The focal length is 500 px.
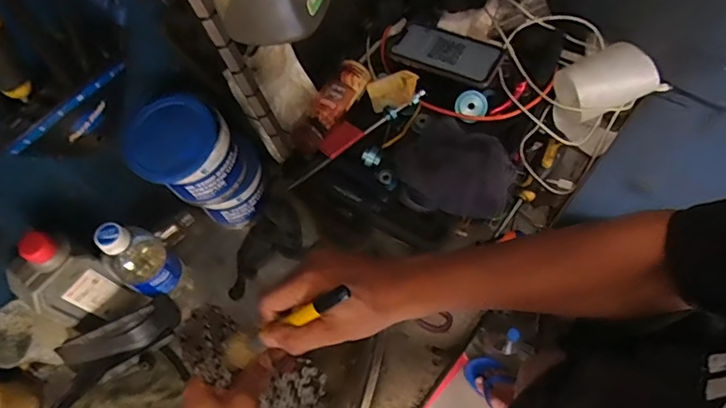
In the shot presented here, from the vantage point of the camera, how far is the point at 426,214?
1.995 feet

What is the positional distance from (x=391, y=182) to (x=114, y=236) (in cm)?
32.4

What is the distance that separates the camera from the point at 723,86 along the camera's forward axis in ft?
2.163

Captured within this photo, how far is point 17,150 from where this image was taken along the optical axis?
0.445 meters

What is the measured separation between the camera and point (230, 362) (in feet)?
1.564

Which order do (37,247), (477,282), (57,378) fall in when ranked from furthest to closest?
1. (57,378)
2. (37,247)
3. (477,282)

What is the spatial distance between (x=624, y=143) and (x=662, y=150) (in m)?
0.054

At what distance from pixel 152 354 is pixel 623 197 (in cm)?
82.8

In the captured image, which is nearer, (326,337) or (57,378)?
(326,337)

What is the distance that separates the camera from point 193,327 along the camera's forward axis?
459 mm

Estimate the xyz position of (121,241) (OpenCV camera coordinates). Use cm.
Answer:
(-25.8, 4.0, 53.5)

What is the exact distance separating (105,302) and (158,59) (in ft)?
0.969

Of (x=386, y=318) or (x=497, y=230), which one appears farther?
(x=497, y=230)

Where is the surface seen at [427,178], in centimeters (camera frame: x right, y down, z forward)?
(7.5, -2.9, 58.5)

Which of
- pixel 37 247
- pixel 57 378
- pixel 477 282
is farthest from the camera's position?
pixel 57 378

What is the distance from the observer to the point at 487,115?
0.654 m

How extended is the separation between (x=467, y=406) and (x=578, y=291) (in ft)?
3.655

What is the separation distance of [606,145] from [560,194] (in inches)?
4.29

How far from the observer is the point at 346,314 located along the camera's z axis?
16.34 inches

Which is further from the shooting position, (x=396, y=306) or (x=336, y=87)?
(x=336, y=87)

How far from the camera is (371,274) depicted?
1.378 ft

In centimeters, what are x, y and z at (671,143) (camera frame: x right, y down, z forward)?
(47.2, -9.2, 76.9)

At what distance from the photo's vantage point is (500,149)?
59.8 cm
